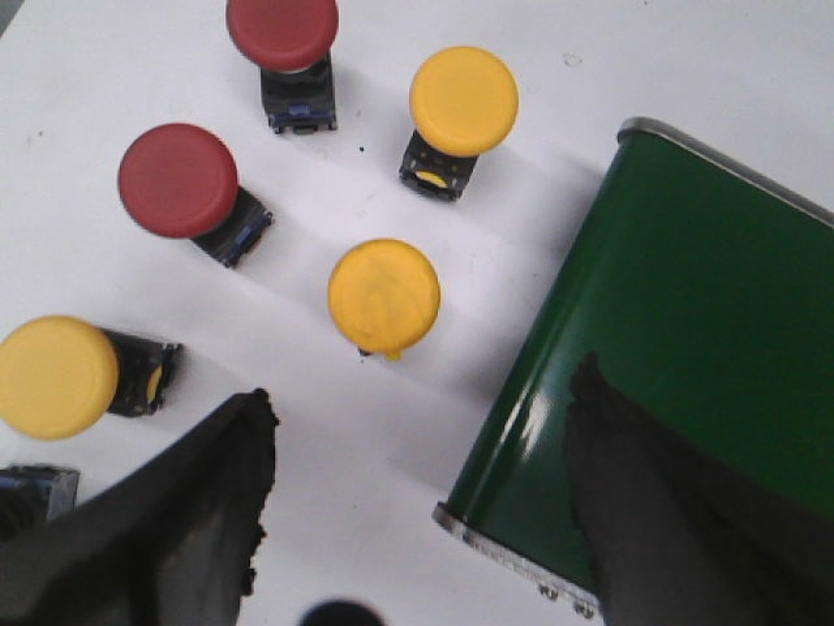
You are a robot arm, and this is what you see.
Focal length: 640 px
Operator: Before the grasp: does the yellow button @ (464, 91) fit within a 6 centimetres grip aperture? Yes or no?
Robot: yes
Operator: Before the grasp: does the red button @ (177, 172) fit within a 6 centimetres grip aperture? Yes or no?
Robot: yes
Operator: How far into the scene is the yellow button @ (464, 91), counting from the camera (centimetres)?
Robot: 22.2 centimetres
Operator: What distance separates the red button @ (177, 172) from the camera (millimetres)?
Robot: 212 millimetres
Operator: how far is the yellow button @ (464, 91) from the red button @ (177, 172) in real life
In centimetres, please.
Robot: 10.0 centimetres
